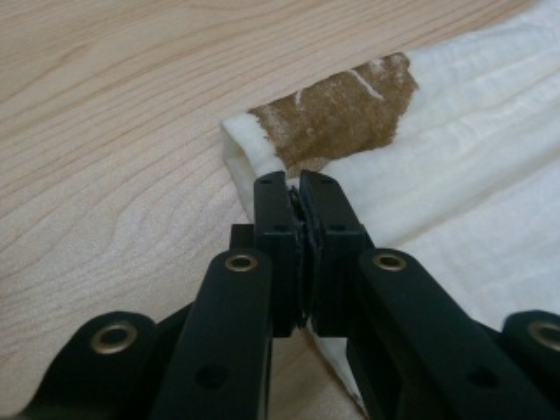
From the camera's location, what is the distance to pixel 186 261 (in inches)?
4.41

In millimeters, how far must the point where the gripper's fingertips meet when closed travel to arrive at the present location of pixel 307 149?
22

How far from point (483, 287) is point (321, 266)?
4.8 centimetres

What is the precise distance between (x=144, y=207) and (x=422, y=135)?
0.09 metres

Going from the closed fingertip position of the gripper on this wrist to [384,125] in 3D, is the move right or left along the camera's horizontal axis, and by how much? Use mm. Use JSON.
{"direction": "right", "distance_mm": 28}

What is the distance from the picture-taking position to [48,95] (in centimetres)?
13.3

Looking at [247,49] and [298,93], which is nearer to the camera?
[298,93]

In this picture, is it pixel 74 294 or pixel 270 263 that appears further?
pixel 74 294

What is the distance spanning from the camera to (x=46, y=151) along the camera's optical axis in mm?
124

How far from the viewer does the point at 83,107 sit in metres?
0.13

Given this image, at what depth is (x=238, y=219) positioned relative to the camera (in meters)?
0.12

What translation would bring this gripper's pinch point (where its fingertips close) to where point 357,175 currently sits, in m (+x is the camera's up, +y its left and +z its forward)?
(0.013, -0.018, 0.007)

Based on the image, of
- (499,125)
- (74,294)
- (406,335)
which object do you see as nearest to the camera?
(406,335)

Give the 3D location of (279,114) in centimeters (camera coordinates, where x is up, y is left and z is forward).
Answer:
(3.0, 0.0, 11.9)

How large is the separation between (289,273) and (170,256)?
0.04m

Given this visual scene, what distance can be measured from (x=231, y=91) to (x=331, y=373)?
9.9 cm

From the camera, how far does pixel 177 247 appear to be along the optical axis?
0.11 meters

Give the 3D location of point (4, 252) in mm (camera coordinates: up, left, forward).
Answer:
(-13, 82, 110)

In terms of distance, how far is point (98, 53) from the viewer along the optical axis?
141mm

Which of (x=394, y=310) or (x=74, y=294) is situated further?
(x=74, y=294)

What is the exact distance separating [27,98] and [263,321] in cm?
12.6

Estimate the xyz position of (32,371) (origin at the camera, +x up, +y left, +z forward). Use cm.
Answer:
(-4.3, 6.6, 9.8)

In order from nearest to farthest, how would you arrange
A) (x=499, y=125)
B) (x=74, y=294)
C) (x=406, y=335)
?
(x=406, y=335)
(x=74, y=294)
(x=499, y=125)

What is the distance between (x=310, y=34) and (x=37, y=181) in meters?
0.11

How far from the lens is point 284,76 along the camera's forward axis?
0.464 ft

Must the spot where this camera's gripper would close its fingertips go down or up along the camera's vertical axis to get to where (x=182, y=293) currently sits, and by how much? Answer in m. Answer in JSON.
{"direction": "down", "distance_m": 0.022}

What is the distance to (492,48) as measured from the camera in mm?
146
